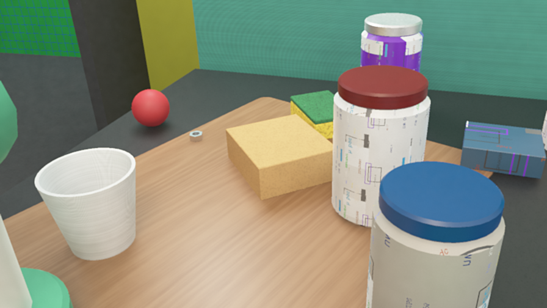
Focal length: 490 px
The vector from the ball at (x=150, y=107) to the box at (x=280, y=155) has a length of 238 millimeters.
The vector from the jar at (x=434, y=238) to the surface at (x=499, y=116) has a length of 474 millimeters.
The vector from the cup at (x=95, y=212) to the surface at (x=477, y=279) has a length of 301 millimeters.
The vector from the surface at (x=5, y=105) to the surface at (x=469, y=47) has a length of 681 millimeters.
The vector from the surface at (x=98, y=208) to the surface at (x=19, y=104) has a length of 2500 millimeters.
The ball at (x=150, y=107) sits 676 millimeters from the camera.
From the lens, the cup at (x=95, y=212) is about 418 millimeters away.
